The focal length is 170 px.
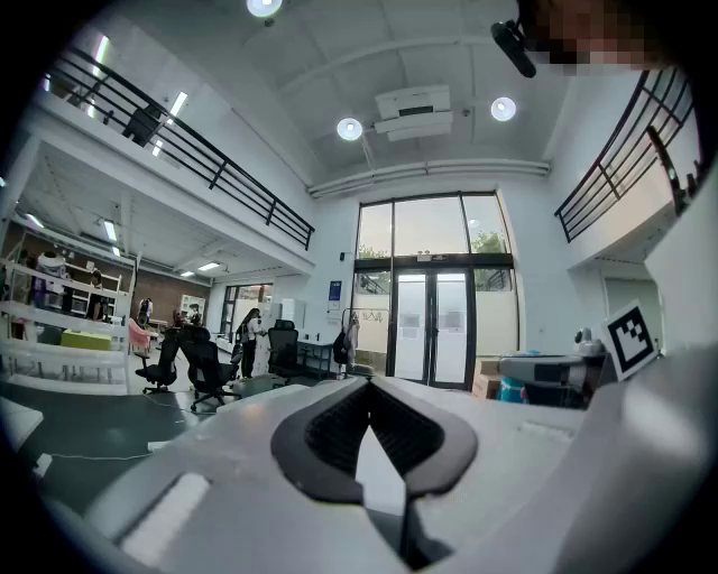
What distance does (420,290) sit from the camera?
3234mm

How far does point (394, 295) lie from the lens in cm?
336.6

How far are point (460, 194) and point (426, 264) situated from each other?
196.2 cm

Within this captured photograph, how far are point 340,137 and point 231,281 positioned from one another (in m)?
5.637

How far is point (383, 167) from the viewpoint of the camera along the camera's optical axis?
3.574 metres

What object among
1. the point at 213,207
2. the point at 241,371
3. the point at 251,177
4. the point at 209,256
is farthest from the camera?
the point at 209,256

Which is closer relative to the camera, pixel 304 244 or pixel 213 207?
pixel 213 207

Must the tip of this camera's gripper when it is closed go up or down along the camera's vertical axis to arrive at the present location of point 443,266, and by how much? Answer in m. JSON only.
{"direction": "up", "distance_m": 0.551}

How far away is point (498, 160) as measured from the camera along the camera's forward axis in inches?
97.31

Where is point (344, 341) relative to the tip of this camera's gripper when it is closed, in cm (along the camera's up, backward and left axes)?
(-87.9, -295.8, 34.8)

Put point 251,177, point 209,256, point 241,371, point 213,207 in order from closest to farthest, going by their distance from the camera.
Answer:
point 213,207 < point 251,177 < point 241,371 < point 209,256

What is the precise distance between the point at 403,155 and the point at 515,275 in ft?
12.141

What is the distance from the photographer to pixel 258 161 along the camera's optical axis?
2517 millimetres

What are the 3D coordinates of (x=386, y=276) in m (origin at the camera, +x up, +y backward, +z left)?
(0.319, -3.520, -0.489)

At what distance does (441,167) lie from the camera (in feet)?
9.721

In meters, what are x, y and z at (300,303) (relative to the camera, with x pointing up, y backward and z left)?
(-0.266, -3.669, 1.422)

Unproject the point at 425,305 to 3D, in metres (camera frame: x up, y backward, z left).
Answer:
(-0.271, -3.144, -1.205)

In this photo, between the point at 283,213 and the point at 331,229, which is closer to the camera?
the point at 283,213

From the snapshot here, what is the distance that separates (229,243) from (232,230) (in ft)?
2.173

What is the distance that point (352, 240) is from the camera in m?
3.757

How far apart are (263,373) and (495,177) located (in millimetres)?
6775

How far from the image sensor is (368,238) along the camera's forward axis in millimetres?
3865

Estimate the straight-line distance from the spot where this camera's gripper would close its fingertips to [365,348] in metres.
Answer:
3.432

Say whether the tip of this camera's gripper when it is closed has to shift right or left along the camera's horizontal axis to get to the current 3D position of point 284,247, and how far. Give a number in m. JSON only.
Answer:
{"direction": "left", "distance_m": 1.524}

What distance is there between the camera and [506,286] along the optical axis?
2665mm

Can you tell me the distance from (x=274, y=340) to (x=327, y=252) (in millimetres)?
2312

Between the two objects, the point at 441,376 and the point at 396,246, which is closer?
the point at 441,376
